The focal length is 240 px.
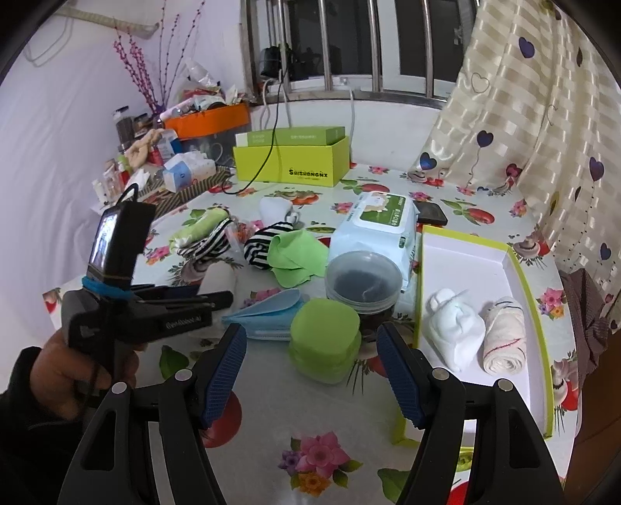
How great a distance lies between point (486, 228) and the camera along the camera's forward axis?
0.37 metres

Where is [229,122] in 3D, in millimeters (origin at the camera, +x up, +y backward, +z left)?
(437, -614, 248)

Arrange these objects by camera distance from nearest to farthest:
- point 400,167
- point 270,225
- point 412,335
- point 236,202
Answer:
point 412,335
point 270,225
point 236,202
point 400,167

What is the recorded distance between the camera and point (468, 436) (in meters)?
0.13

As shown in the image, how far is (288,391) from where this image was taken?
0.612 ft

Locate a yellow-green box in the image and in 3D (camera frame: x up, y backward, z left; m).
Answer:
(291, 163), at (0.232, -0.514, 0.042)

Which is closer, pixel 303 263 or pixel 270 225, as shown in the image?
pixel 303 263

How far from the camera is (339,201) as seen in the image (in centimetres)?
45.5

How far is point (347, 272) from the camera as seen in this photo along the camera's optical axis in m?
0.21

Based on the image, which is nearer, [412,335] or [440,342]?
[440,342]

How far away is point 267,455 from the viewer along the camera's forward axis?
0.14 meters

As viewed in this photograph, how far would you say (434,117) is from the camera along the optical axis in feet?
1.47

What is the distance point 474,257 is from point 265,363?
31.9cm

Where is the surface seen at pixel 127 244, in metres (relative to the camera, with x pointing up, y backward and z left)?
(0.014, -0.130, 0.127)

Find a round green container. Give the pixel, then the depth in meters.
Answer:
(324,338), 0.161 meters

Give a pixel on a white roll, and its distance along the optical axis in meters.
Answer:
(454, 330), 0.161 meters

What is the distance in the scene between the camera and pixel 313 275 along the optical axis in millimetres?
296

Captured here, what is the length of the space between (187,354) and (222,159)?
66.7 centimetres

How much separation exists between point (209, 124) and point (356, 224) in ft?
1.91

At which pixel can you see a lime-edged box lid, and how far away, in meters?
(466, 256), 0.301 meters

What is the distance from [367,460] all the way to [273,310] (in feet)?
0.53
